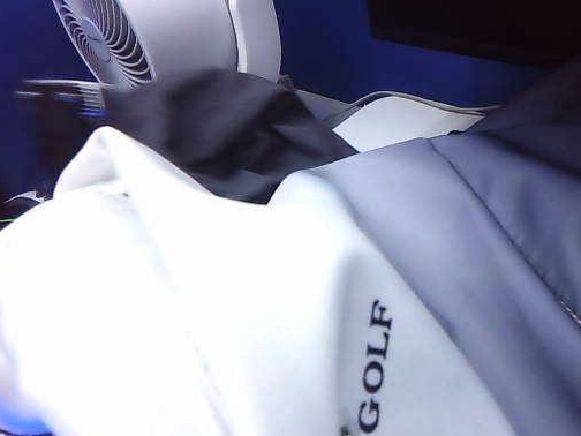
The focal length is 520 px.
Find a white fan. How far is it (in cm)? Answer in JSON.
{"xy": [144, 16], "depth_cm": 50.5}
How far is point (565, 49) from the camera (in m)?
0.373
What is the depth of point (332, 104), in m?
0.834
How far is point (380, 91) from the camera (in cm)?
75.5
